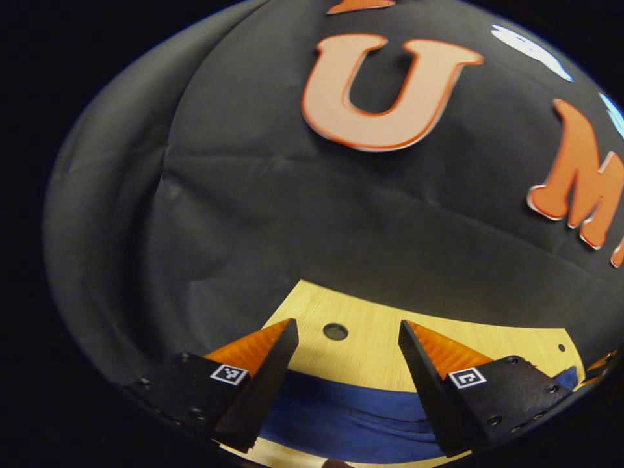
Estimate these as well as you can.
> Find the depth of the spot at pixel (406, 348). In cm, please.
11.2 centimetres
> Find the depth of the spot at pixel (507, 333). In cm, please.
32.7 centimetres
> Find the depth of the spot at pixel (360, 386). In cm, please.
25.0 centimetres
> Find the depth of the spot at pixel (461, 357). In cm, please.
6.8 centimetres
> Find the depth of the spot at pixel (409, 215). In cm, please.
31.5 centimetres
> Find the depth of the spot at pixel (328, 281). In cm, please.
47.6 centimetres
> how far apart the spot at pixel (328, 281) and the spot at pixel (458, 252)
In cm, please.
29.8 centimetres
